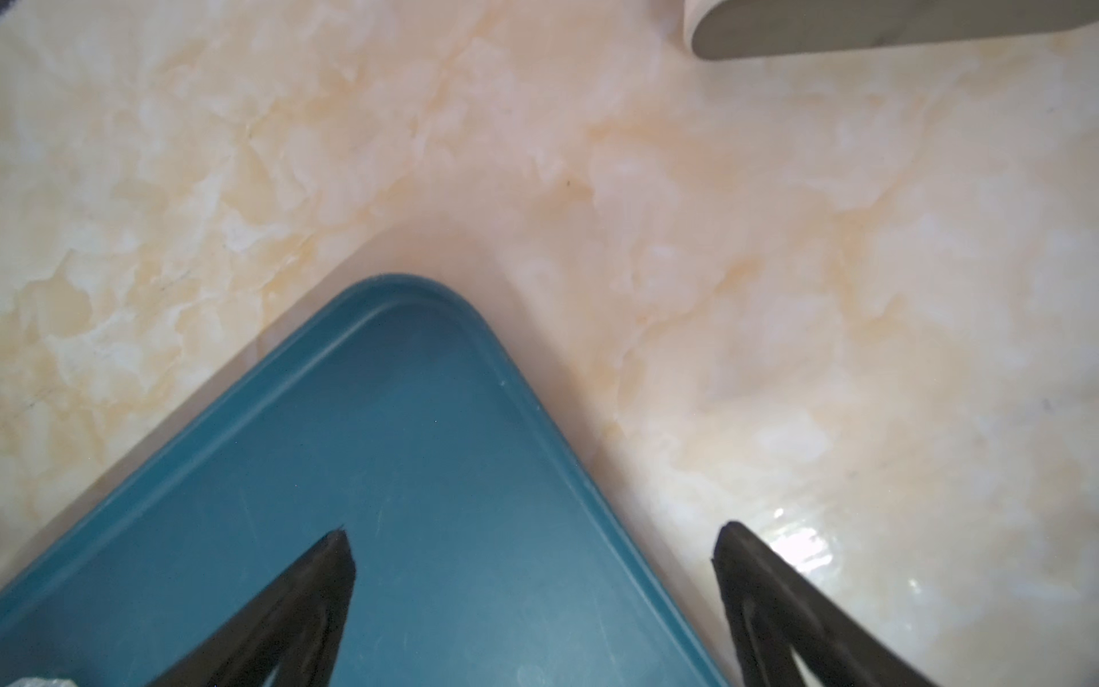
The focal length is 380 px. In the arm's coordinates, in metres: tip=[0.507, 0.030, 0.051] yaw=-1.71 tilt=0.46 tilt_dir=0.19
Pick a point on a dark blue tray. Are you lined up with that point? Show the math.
Dark blue tray: at (387, 430)
Where the gripper would land: (555, 489)
Error right in the picture ≈ -0.061 m
Error up in the picture ≈ 0.017 m
Picture right, in the arm's axes = (cos(yaw), sin(yaw)) = (cos(-1.71), sin(-1.71)) = (-0.139, -0.990)
Picture up, in the arm's axes = (-sin(yaw), cos(yaw)) = (0.990, -0.139)
Move = error right × picture right + error up × picture up = -0.061 × (-0.139, -0.990) + 0.017 × (0.990, -0.139) = (0.025, 0.058) m
Target = tip + move = (0.507, 0.030) + (0.025, 0.058) = (0.532, 0.088) m
Distance to move = √(0.025² + 0.058²) = 0.063 m
Lined up (within 0.02 m)? 0.063 ≥ 0.02, so no
